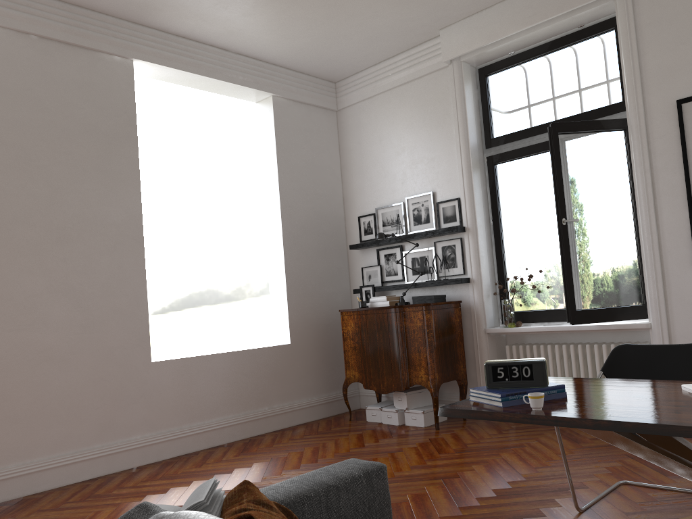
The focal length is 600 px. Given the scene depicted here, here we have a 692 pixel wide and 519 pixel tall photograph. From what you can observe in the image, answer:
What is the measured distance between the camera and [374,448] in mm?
5164

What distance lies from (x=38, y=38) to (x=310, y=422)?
14.7ft

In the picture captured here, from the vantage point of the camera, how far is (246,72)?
6413mm

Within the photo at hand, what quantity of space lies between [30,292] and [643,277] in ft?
16.6

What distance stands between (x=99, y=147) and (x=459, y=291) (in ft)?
12.2

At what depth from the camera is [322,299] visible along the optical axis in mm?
6949

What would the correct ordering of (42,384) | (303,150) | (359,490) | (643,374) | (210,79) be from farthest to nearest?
(303,150) → (210,79) → (42,384) → (643,374) → (359,490)

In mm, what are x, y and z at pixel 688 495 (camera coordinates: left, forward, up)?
(-1970, 3442, -1282)

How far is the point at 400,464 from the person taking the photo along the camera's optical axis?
4.58m

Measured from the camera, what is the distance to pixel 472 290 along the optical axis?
6.07m

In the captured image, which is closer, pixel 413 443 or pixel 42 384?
pixel 42 384

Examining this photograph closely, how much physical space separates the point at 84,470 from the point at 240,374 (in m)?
1.69

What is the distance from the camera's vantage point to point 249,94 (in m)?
6.61

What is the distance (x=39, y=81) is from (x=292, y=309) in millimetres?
3248

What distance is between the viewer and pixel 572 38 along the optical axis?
561 cm

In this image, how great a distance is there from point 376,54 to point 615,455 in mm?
4688

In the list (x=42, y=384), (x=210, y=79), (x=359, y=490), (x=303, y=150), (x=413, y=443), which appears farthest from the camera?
(x=303, y=150)

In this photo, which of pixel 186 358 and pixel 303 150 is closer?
pixel 186 358

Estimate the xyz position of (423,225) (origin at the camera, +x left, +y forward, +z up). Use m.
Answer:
(-0.84, 6.49, 0.51)

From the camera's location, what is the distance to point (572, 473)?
403 cm

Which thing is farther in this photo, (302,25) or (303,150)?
(303,150)

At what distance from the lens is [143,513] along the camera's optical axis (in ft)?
4.87

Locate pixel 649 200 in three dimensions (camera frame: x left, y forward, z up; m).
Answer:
(-2.48, 4.90, 0.59)
